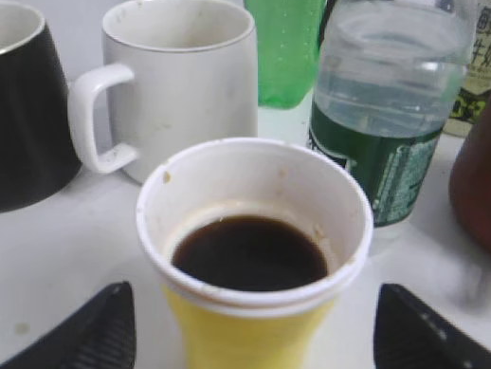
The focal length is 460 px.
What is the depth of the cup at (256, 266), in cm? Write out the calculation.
Physical size ~ 6.4 cm
Endpoints: (167, 299), (373, 225)
Apparent size = sqrt((373 - 167)**2 + (299 - 225)**2) = 219 px
Depth = focal length * physical size / apparent size = 460 * 6.4 / 219 = 13.4 cm
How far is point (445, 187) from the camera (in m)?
0.288
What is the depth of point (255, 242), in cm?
16.7
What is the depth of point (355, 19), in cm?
18.2
